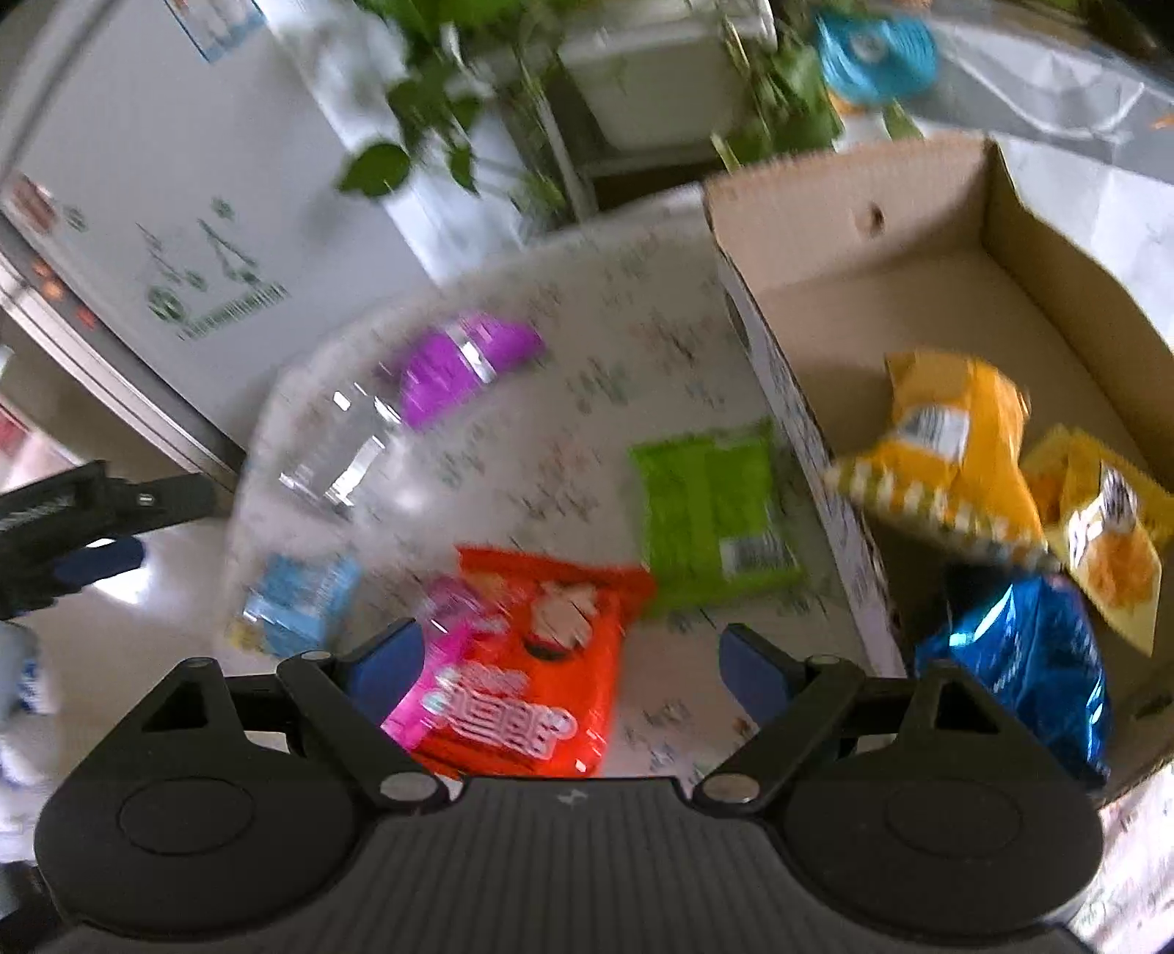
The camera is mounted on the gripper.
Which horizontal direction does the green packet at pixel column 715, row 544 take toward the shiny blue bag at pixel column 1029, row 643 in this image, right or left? Right
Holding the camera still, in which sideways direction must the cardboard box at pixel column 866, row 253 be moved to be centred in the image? Left
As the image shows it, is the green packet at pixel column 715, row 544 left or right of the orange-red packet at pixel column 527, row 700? Right
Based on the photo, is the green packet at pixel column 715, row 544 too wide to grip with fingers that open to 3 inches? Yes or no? No
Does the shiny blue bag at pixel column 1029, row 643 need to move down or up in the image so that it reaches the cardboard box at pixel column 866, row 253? Up
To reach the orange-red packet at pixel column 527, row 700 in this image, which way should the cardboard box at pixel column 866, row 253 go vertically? Down
